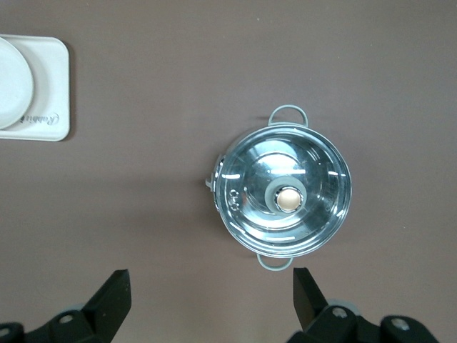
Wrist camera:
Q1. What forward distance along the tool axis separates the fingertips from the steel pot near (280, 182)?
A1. The approach depth from the fingertips to the steel pot is about 29.2 cm.

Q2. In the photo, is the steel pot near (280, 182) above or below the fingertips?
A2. In the photo, the steel pot near (280, 182) is above the fingertips.

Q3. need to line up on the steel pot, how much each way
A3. Centering the claw on the steel pot means moving it 9.5 cm to the right and 1.0 cm up.

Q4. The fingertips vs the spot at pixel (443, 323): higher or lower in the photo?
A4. In the photo, the fingertips appear higher than the spot at pixel (443, 323).

